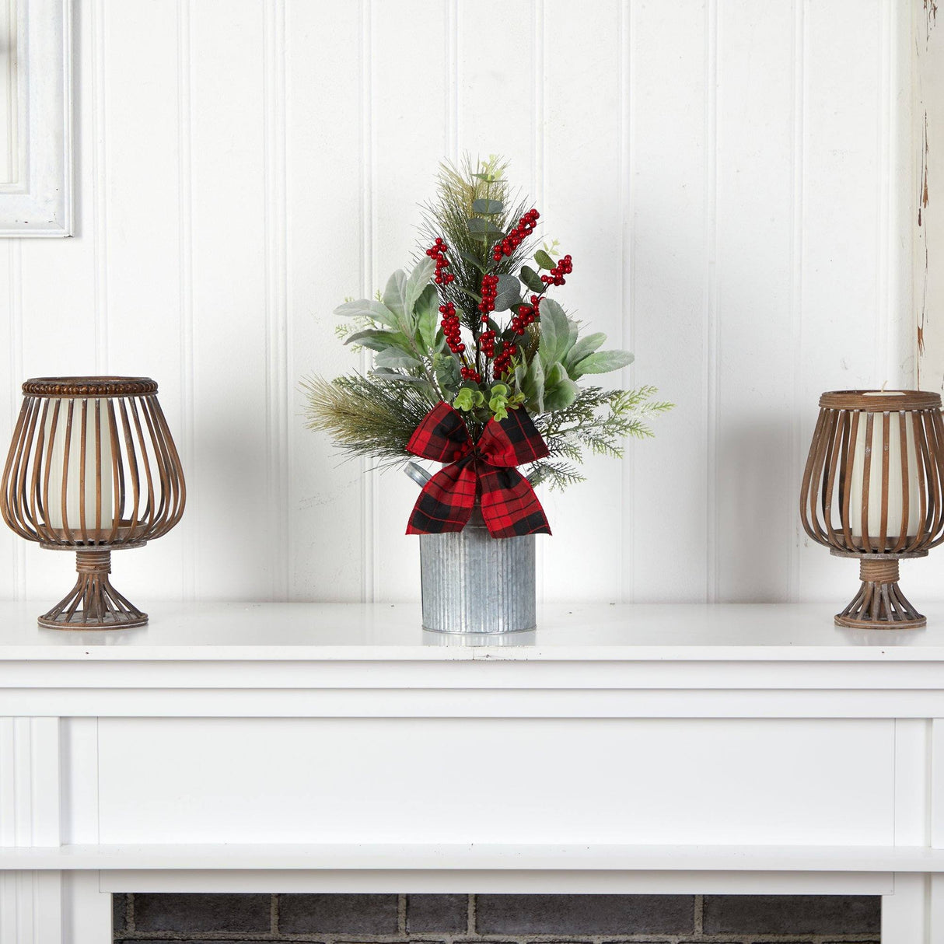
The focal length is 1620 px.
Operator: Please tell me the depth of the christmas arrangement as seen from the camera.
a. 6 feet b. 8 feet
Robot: a
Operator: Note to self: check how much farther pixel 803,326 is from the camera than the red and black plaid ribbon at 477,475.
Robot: 1 foot.
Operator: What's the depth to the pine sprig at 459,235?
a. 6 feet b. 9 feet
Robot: a
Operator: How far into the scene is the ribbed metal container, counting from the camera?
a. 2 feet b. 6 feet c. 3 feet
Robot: b
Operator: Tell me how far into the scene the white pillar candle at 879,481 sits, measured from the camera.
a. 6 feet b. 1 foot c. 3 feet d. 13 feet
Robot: a
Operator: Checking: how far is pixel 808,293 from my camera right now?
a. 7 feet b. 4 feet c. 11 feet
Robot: a
